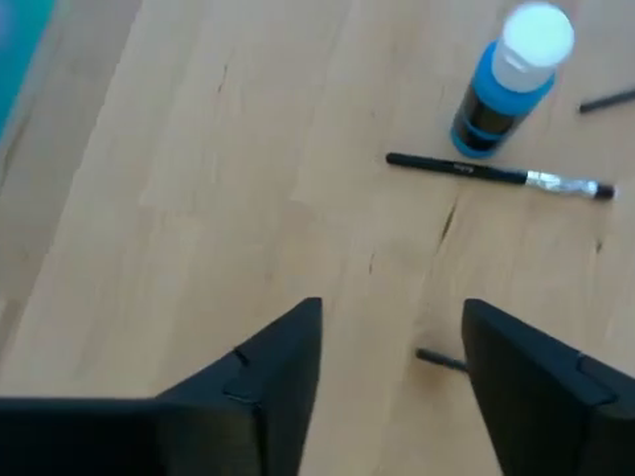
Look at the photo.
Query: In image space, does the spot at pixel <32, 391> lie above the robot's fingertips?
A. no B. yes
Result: A
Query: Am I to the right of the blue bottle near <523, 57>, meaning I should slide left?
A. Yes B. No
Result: B
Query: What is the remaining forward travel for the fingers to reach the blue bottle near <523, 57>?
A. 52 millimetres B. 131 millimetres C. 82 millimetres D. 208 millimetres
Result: C
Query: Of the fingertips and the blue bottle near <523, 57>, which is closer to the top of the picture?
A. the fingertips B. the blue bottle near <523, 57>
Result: B
